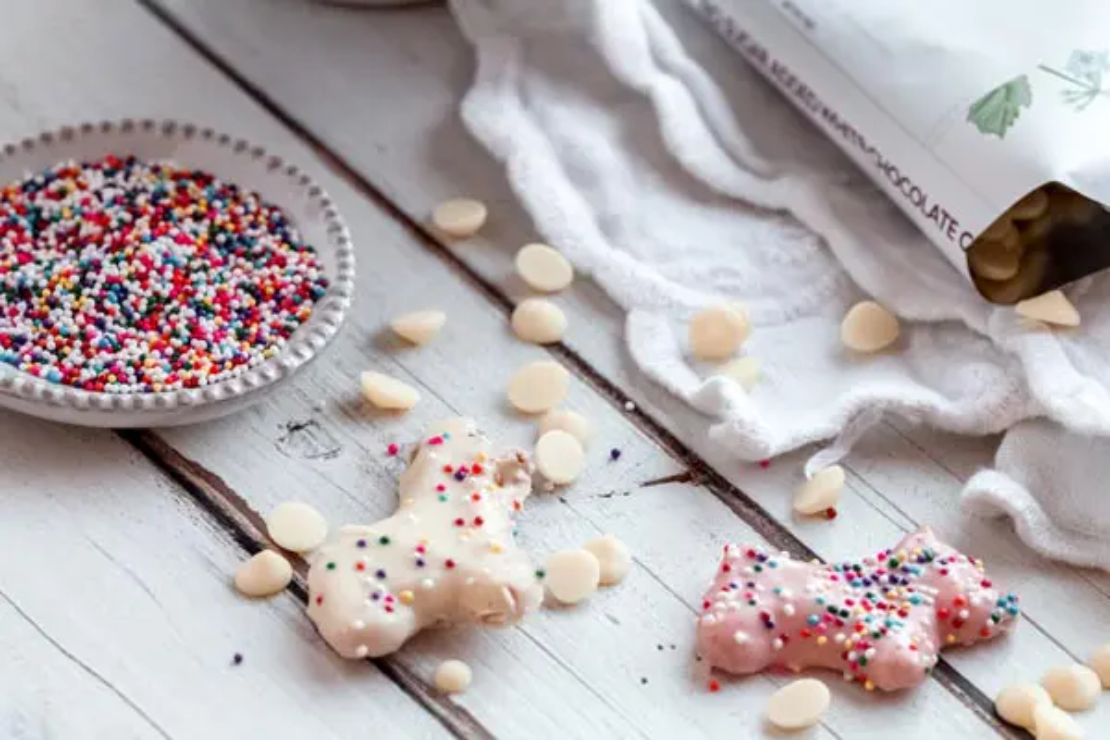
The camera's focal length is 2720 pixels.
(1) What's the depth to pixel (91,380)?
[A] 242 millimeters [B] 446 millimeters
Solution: [B] 446 millimeters
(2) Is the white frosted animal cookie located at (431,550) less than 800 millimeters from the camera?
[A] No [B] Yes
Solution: [B] Yes
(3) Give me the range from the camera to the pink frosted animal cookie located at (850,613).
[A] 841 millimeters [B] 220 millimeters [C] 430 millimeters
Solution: [C] 430 millimeters
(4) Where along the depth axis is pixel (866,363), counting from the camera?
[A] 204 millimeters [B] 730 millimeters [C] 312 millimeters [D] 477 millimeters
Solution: [D] 477 millimeters
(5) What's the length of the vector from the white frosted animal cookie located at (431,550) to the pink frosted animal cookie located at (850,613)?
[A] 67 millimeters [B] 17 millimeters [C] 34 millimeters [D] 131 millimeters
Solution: [A] 67 millimeters
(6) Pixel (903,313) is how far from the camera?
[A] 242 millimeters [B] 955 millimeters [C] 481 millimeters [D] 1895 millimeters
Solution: [C] 481 millimeters
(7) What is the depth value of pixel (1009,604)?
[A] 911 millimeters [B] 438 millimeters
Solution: [B] 438 millimeters
